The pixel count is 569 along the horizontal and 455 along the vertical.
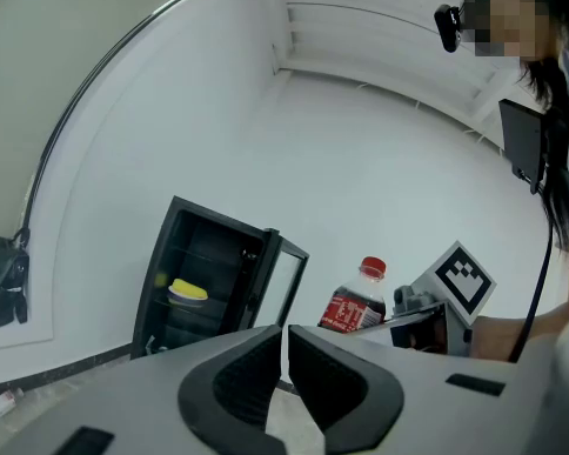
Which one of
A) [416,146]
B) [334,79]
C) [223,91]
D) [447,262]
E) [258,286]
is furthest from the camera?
[334,79]

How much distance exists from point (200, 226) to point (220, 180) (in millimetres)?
642

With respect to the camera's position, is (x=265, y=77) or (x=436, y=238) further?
(x=265, y=77)

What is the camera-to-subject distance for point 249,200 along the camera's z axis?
4.415 feet

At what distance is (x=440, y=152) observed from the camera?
1234mm

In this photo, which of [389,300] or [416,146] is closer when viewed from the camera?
[389,300]

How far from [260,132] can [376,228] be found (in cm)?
123.7

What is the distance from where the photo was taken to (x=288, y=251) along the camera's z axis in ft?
2.266

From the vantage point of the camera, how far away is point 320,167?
4.359 feet

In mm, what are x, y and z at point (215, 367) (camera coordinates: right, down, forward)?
(-28, 55, 56)

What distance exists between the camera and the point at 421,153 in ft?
4.111

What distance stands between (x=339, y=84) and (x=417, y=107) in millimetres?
822

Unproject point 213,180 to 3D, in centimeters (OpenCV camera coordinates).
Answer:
(-53.7, -35.9, 127.6)

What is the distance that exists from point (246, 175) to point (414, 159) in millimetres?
1409

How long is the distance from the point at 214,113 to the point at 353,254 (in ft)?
4.480

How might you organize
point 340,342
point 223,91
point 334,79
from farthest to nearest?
point 334,79, point 223,91, point 340,342

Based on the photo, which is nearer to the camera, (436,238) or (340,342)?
(340,342)

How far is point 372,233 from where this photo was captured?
1.203 meters

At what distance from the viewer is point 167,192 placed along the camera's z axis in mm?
918

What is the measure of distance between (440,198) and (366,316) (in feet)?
5.286

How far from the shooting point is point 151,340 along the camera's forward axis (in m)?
0.536

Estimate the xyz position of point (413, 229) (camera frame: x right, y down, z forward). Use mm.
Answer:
(967, 9, 1162)

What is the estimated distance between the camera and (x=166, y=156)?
82.5 cm
